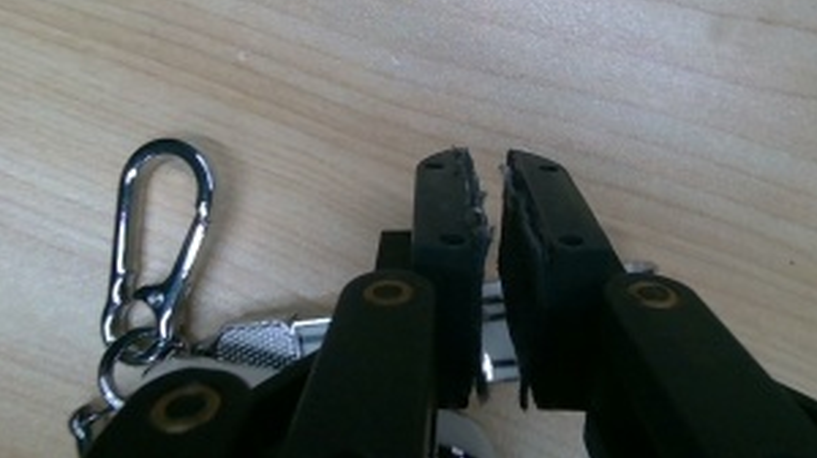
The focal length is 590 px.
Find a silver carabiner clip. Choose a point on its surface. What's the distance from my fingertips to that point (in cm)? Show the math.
Where the fingertips would meet: at (483, 225), depth: about 11.2 cm
Silver carabiner clip: at (164, 295), depth: about 12.2 cm
Forward = object depth - fingertip depth = 12.2 - 11.2 = 1.0 cm
Right of the fingertips: about -6.5 cm
Down from the fingertips: about 1.5 cm
Total distance = sqrt(forward^2 + right^2 + down^2) = sqrt(1.0^2 + (-6.5)^2 + 1.5^2) = 6.7 cm
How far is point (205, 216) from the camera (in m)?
0.123
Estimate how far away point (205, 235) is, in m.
0.124
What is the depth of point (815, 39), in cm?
13.3
